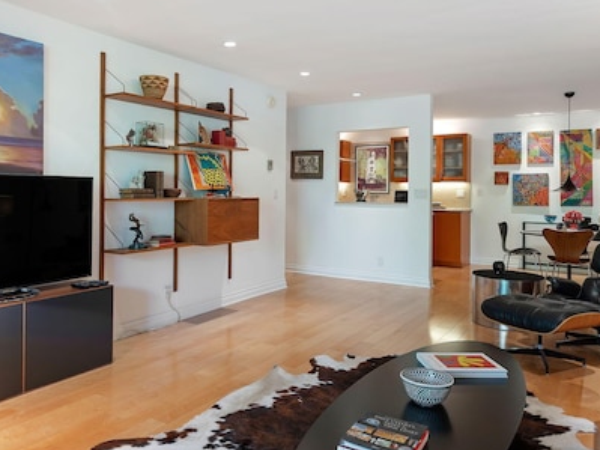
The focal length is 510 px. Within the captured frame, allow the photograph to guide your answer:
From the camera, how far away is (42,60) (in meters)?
3.40

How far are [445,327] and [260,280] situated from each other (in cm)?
216

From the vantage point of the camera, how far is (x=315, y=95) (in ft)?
21.1

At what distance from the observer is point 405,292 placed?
6.17 metres

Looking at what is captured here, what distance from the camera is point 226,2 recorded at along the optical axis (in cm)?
316

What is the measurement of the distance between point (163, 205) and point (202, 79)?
133 cm

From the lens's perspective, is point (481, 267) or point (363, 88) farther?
point (481, 267)

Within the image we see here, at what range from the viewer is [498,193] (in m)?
8.66

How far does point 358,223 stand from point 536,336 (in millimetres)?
2946

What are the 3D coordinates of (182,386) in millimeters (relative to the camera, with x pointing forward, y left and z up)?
(3144, 724, -983)

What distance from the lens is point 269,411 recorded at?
9.13 feet

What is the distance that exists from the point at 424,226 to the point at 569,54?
2640 millimetres

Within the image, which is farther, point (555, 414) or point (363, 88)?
point (363, 88)

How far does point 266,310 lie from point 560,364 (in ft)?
8.43

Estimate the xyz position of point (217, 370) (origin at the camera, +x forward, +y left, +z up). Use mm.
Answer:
(3416, 555, -966)

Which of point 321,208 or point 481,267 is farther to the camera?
point 481,267

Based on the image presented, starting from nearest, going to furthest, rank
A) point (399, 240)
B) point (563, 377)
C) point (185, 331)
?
point (563, 377), point (185, 331), point (399, 240)

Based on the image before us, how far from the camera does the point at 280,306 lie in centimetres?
535

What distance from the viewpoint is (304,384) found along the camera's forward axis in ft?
10.5

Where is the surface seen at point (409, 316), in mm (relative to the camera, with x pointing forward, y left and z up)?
(5010, -1045, -874)

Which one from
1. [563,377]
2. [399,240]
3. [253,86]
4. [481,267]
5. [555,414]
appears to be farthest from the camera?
[481,267]

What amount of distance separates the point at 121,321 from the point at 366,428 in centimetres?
292

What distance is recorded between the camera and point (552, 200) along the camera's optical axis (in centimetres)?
828
